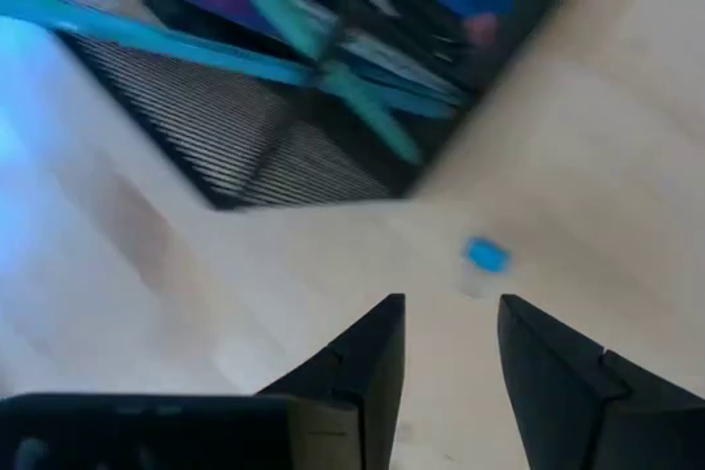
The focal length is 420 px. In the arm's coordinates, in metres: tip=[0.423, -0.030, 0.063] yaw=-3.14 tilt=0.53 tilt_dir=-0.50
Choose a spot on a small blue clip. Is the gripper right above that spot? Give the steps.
Small blue clip: at (486, 256)
Going straight down, the gripper lands at: (515, 272)
Offset right in the picture ≈ -0.011 m
Offset up in the picture ≈ 0.006 m
Picture right, in the arm's axes = (cos(yaw), sin(yaw)) = (cos(-3.14), sin(-3.14)) = (-1.000, -0.002)
Picture up, in the arm's axes = (-sin(yaw), cos(yaw)) = (0.002, -1.000)
Move = offset right × picture right + offset up × picture up = -0.011 × (-1.000, -0.002) + 0.006 × (0.002, -1.000) = (0.011, -0.006) m
New position = tip + move = (0.423, -0.030) + (0.011, -0.006) = (0.434, -0.036) m
Length of the move = √(0.011² + (-0.006)²) = 0.013 m
Lined up (within 0.02 m)? 0.013 < 0.02, so yes
